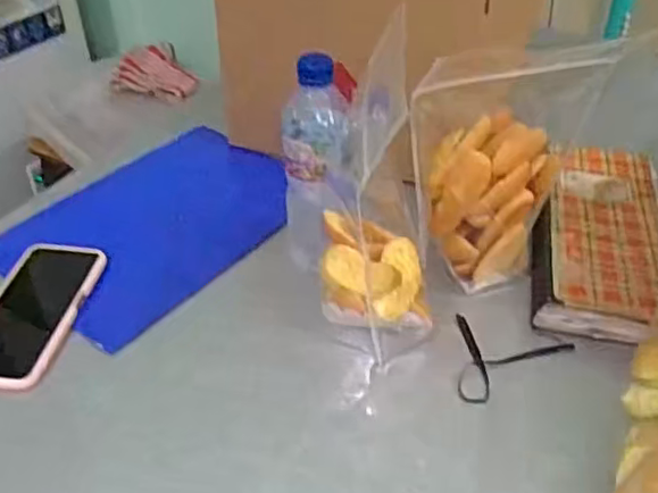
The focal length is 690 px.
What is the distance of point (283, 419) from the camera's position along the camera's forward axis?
594mm

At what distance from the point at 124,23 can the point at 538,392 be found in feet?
3.61

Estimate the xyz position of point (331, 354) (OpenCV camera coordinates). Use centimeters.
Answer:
(0.2, 10.0, 64.3)

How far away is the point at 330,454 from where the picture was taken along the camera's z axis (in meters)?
0.56

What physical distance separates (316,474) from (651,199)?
497mm

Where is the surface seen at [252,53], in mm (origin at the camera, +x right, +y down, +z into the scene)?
(-94, -238, 865)

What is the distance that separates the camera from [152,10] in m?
1.35

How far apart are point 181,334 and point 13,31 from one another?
2.557 ft

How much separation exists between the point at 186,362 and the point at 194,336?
3.3 cm

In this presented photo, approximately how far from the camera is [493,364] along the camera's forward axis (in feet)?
2.04

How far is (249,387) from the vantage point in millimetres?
622

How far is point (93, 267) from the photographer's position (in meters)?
0.71

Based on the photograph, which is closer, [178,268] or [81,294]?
[81,294]

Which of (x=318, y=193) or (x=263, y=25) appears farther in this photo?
(x=263, y=25)

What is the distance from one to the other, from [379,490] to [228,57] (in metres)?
0.55

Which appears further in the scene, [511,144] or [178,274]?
[178,274]

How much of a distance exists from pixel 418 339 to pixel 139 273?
31.3 cm

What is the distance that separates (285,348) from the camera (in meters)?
0.65

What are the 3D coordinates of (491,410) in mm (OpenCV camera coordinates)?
(139, 140, 587)

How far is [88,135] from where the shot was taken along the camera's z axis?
3.847 ft

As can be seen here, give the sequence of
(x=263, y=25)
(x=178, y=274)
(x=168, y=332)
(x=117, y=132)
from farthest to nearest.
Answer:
(x=117, y=132)
(x=263, y=25)
(x=178, y=274)
(x=168, y=332)

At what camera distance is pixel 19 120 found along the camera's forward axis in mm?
1247

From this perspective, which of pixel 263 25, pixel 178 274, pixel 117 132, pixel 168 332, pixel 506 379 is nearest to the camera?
pixel 506 379
